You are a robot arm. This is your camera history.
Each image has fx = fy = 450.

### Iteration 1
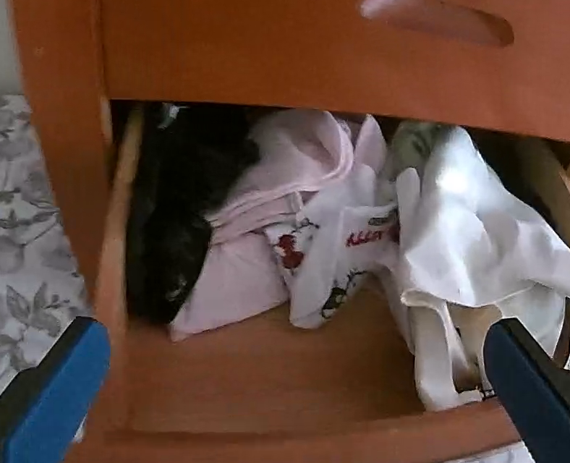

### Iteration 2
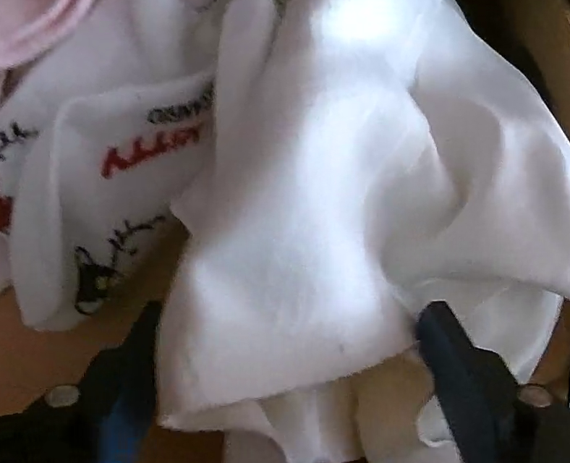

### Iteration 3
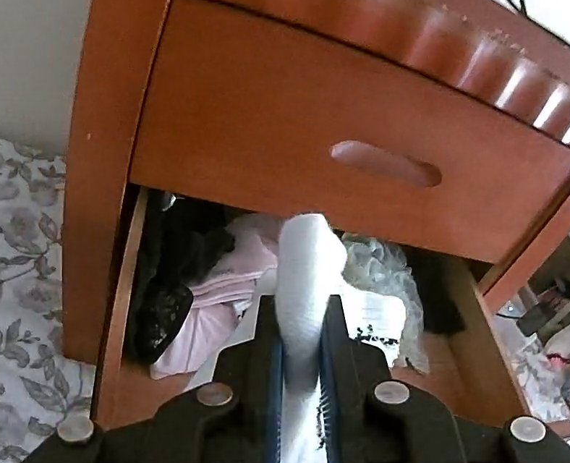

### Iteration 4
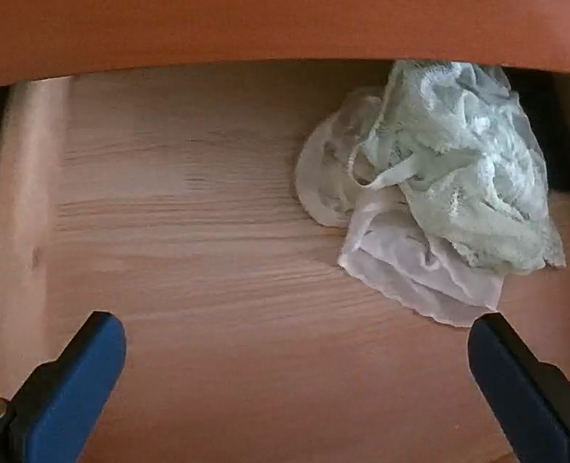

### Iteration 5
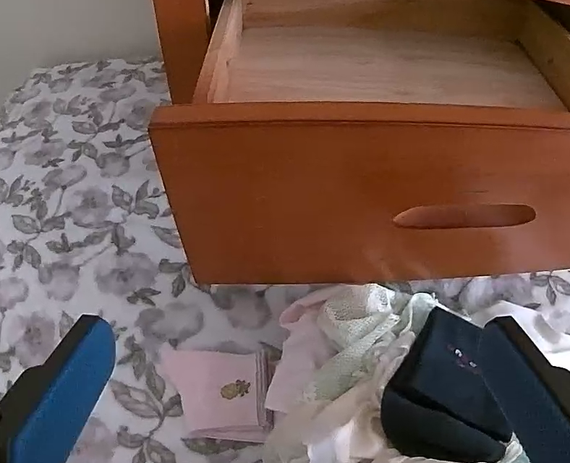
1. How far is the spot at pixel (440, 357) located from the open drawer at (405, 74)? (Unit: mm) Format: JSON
{"result_mm": 273}
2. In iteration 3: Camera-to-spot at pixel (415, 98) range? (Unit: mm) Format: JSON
{"result_mm": 289}
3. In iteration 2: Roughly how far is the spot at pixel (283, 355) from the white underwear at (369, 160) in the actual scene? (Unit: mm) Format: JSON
{"result_mm": 47}
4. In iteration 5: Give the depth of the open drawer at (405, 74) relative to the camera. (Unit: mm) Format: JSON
{"result_mm": 406}
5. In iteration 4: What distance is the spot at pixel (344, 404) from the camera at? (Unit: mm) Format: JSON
{"result_mm": 201}
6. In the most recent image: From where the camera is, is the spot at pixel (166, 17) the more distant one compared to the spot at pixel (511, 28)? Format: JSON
{"result": false}
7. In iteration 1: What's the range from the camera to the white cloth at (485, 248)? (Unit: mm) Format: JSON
{"result_mm": 257}
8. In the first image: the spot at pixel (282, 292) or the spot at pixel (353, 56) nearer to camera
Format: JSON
{"result": "spot at pixel (353, 56)"}
